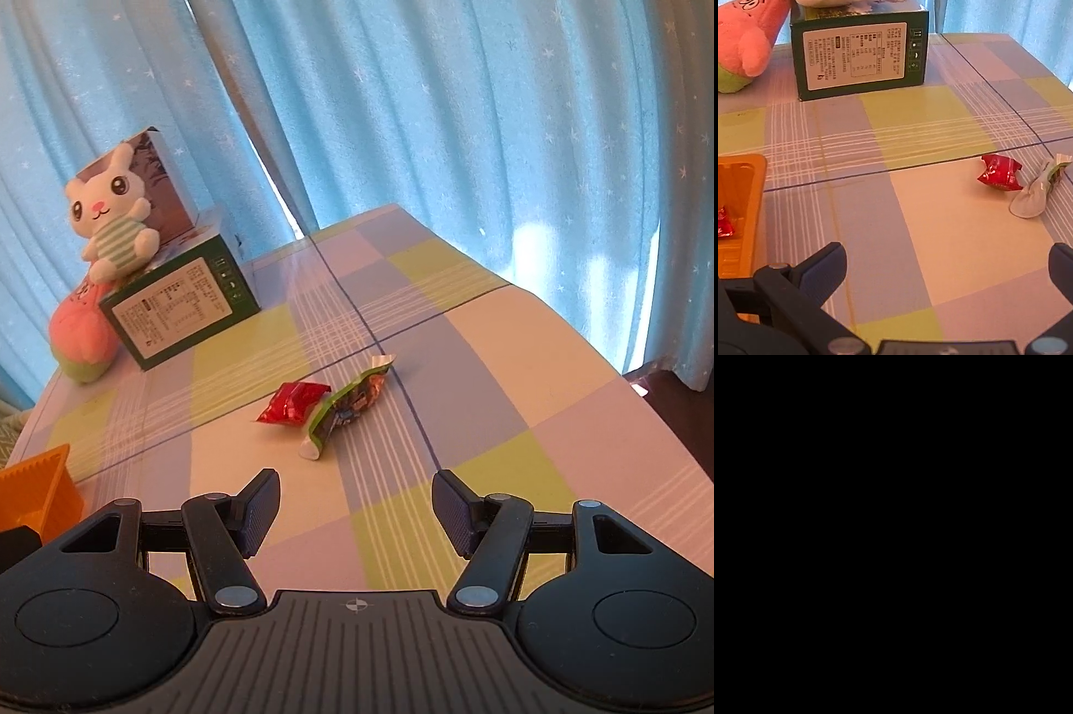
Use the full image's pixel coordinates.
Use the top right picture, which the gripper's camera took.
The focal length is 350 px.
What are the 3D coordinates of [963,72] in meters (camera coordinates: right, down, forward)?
(0.119, -0.189, 0.598)

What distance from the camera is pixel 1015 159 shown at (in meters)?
0.435

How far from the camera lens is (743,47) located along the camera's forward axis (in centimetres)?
47.1

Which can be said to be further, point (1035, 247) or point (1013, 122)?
point (1013, 122)

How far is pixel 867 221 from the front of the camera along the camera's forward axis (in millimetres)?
362

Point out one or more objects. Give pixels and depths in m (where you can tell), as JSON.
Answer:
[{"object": "pink plush", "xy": [739, 37], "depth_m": 0.476}, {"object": "orange tray", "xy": [744, 195]}, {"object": "green box", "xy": [860, 55], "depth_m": 0.493}, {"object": "red snack packet", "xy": [1000, 172], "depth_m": 0.375}, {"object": "checked table", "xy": [967, 236], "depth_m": 0.350}]

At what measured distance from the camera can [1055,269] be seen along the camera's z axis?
0.117 metres

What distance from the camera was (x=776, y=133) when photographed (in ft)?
1.501

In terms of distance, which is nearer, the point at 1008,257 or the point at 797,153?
the point at 1008,257

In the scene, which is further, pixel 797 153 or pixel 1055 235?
pixel 797 153

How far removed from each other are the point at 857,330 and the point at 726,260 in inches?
5.92

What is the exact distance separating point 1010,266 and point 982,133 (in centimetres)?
21.0

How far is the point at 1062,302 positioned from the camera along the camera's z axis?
0.291m

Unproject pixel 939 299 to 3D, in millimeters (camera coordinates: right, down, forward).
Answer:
(37, 110, 299)

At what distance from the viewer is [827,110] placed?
50.0 centimetres

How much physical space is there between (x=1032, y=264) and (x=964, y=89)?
33.1 centimetres

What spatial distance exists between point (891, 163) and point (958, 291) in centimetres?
18.1

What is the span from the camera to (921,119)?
48.9 centimetres
